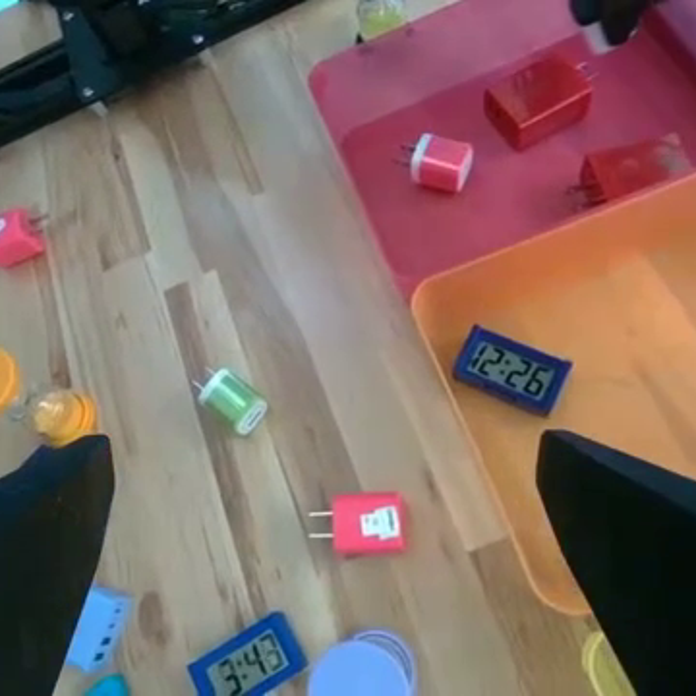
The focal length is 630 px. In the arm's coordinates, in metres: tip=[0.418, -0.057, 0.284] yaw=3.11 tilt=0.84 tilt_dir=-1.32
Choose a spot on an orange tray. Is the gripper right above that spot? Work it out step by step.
Orange tray: at (654, 329)
Spot straight below the gripper: (447, 580)
Offset right in the image ≈ 0.138 m
Offset up in the image ≈ 0.138 m
Image right, in the arm's axes = (cos(yaw), sin(yaw)) = (cos(3.11), sin(3.11)) = (-1.000, 0.032)
Image up, in the arm's axes = (-sin(yaw), cos(yaw)) = (-0.032, -1.000)
Move = offset right · image right + offset up · image up = 0.138 · (-1.000, 0.032) + 0.138 · (-0.032, -1.000) = (-0.142, -0.134) m
Goal = tip + move = (0.418, -0.057) + (-0.142, -0.134) = (0.276, -0.191) m
Length of the move = √((-0.142)² + (-0.134)²) = 0.195 m
Lined up (within 0.02 m)? 0.195 ≥ 0.02, so no
